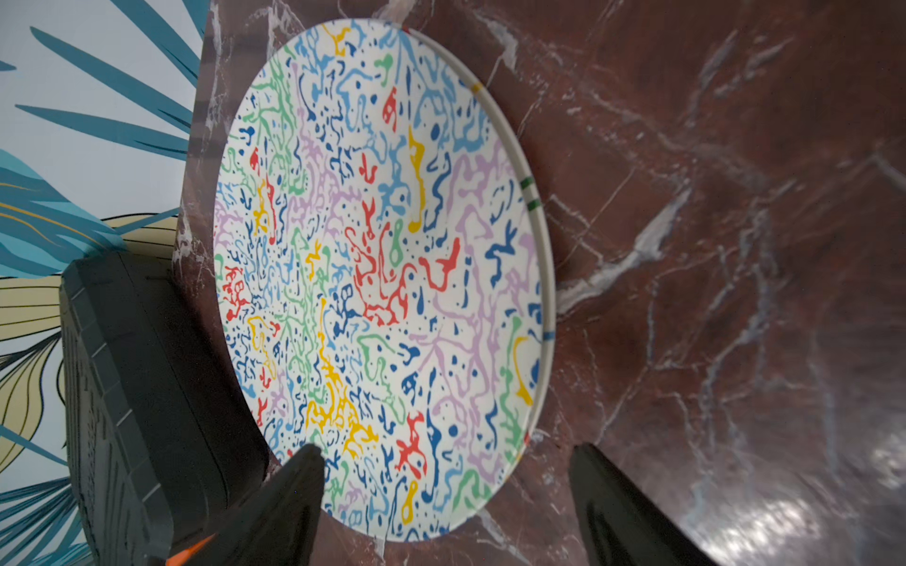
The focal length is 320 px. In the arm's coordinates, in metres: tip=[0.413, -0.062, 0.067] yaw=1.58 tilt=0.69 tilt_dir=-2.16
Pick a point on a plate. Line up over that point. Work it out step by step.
Plate: at (382, 248)
Where the gripper would land: (500, 408)
Gap right in the picture ≈ -0.068 m
Gap up in the picture ≈ 0.058 m
Picture right, in the arm's axes = (cos(yaw), sin(yaw)) = (cos(1.58), sin(1.58)) = (-0.009, 1.000)
Picture up, in the arm's axes = (-sin(yaw), cos(yaw)) = (-1.000, -0.009)
Move = gap right × picture right + gap up × picture up = -0.068 × (-0.009, 1.000) + 0.058 × (-1.000, -0.009) = (-0.057, -0.069) m
Target = tip + move = (0.413, -0.062) + (-0.057, -0.069) = (0.356, -0.131) m
Length of the move = √((-0.057)² + (-0.069)²) = 0.089 m
Lined up already (within 0.02 m)? 0.089 ≥ 0.02, so no
